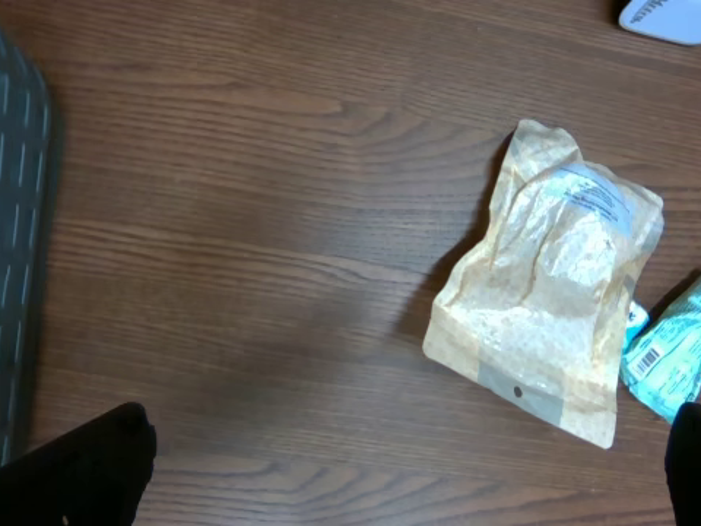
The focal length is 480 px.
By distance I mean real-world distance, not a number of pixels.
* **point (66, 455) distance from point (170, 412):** 314 millimeters
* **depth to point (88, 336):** 362 millimeters
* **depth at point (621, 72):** 391 millimeters
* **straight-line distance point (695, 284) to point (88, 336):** 481 millimeters
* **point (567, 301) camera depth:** 336 millimeters
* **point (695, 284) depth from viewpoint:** 371 millimeters
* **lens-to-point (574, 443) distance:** 381 millimeters
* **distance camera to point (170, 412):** 365 millimeters
